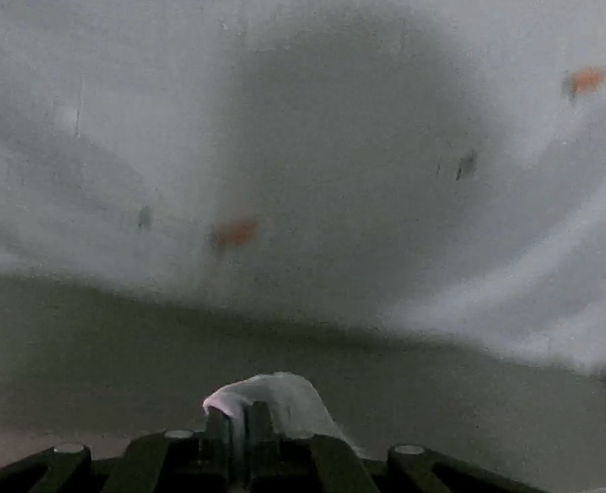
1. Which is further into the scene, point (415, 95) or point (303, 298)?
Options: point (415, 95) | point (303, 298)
point (303, 298)
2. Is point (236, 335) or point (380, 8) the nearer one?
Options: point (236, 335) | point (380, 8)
point (380, 8)
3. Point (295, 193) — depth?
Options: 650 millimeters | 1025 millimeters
650 millimeters
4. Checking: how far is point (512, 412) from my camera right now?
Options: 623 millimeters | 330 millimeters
623 millimeters
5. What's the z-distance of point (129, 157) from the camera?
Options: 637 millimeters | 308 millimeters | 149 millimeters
637 millimeters
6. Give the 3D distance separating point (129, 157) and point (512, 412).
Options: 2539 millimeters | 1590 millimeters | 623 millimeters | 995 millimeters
623 millimeters
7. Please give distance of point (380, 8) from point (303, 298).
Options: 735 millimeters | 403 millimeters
403 millimeters
